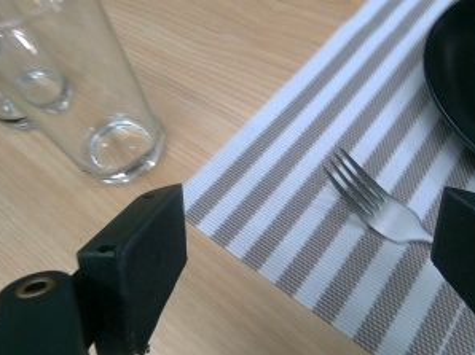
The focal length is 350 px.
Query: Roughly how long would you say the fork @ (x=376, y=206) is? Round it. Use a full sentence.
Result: The estimated length of the fork @ (x=376, y=206) is 7 centimetres.
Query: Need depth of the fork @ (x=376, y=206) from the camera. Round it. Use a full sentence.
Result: The z-distance from the camera to the fork @ (x=376, y=206) is 19 centimetres.
